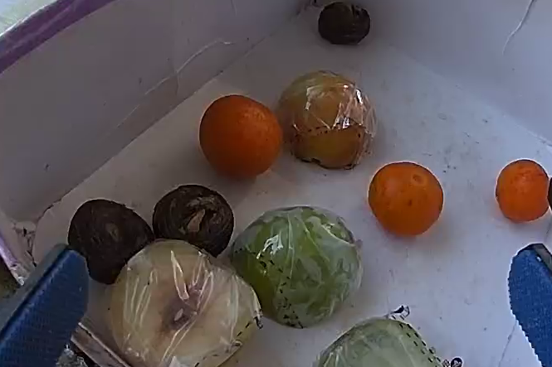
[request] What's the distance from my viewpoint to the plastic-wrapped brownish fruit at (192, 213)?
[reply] ~23.1 centimeters
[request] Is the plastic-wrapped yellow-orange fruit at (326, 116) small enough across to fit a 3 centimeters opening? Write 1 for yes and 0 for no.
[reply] 0
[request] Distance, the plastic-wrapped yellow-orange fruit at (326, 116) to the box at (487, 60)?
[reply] ~14.7 centimeters
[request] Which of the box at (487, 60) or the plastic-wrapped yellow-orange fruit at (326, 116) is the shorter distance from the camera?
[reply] the plastic-wrapped yellow-orange fruit
